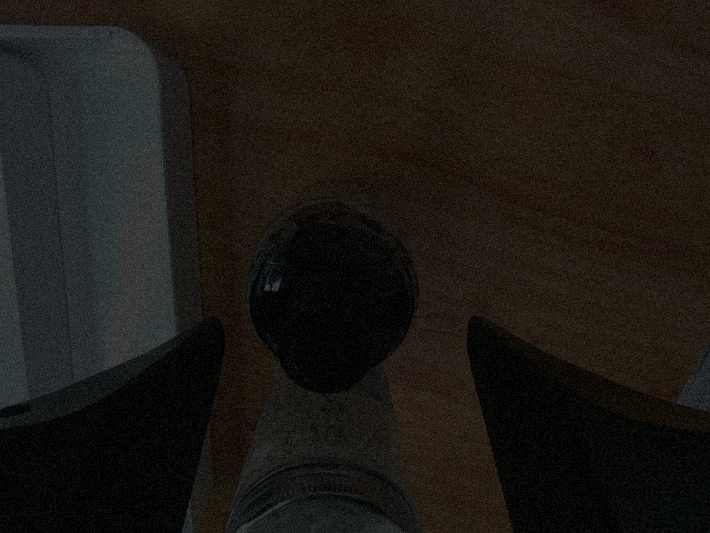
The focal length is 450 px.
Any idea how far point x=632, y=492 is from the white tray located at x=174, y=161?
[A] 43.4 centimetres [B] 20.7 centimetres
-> B
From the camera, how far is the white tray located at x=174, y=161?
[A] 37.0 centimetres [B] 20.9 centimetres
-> B
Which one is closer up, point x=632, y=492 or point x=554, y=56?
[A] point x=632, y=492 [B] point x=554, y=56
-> A
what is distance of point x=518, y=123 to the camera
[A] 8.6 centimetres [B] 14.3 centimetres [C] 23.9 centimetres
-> C
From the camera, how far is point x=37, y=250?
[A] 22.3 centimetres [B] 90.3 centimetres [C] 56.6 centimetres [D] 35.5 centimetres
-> A
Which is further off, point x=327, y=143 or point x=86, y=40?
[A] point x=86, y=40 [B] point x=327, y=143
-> B
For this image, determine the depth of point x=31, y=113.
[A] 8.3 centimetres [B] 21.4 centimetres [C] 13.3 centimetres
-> B
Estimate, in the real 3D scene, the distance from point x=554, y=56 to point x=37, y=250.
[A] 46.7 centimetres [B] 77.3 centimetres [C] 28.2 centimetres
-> C
